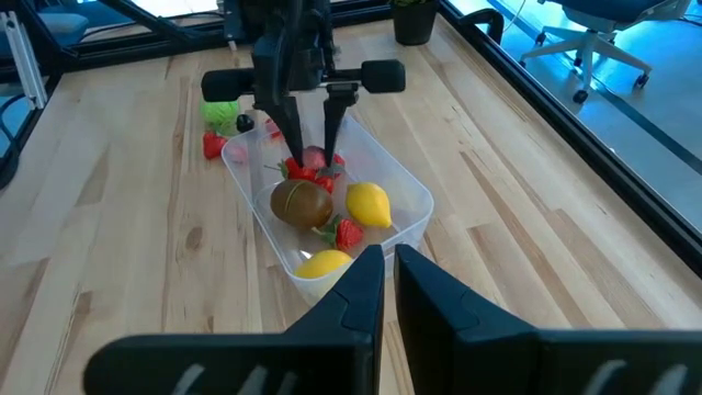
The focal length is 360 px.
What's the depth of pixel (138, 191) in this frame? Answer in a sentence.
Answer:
Pixel (138, 191) is at a depth of 44.3 cm.
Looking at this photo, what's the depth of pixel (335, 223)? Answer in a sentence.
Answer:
The camera is separated from pixel (335, 223) by 36.9 cm.
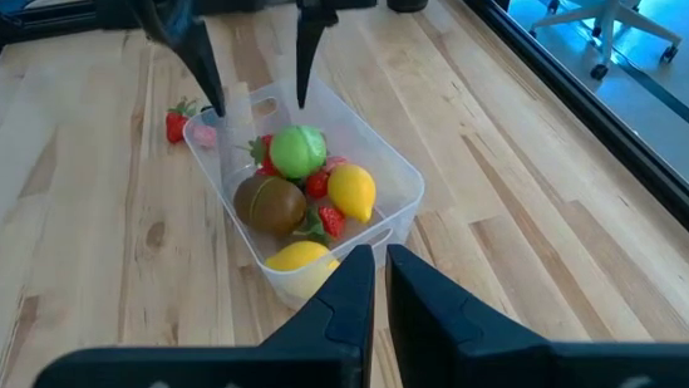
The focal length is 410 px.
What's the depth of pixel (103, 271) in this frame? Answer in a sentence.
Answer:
Pixel (103, 271) is at a depth of 37.0 cm.
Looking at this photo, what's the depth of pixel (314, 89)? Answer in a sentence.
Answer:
The camera is separated from pixel (314, 89) by 41.6 cm.
